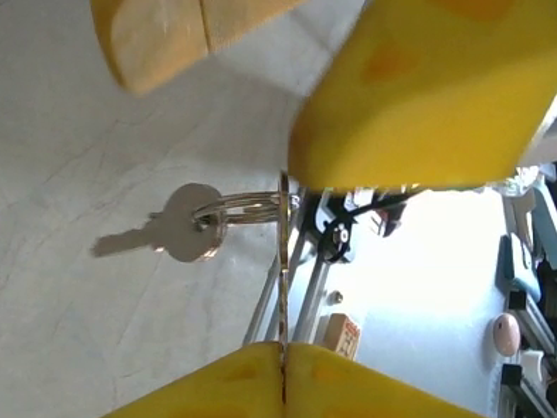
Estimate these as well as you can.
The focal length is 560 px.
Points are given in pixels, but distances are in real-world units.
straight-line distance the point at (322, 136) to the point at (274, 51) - 14.9 inches.
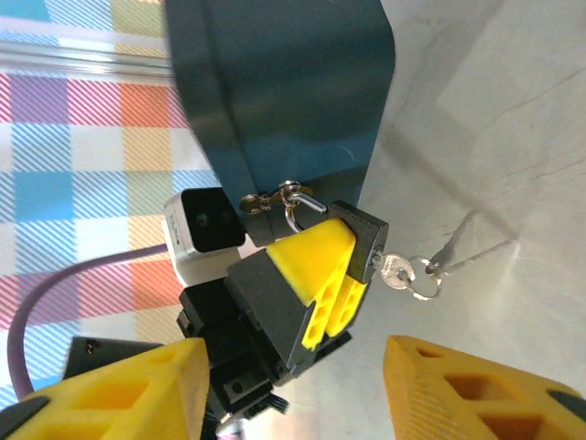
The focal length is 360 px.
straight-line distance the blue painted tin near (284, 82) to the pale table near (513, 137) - 4.1 inches.
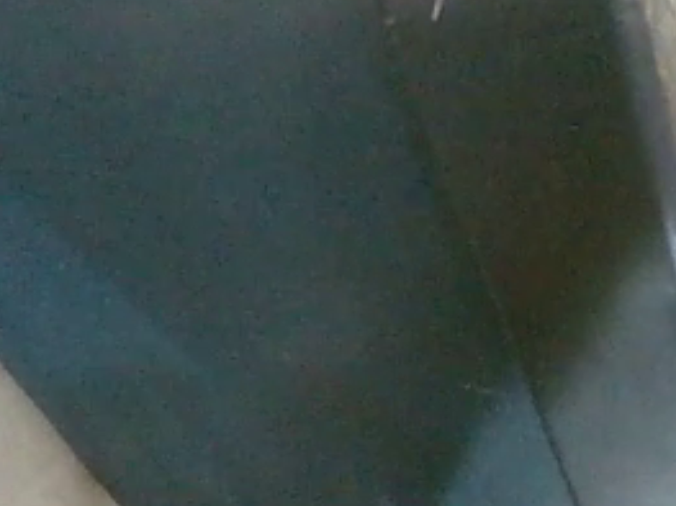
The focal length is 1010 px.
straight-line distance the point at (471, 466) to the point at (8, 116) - 1.8 inches.
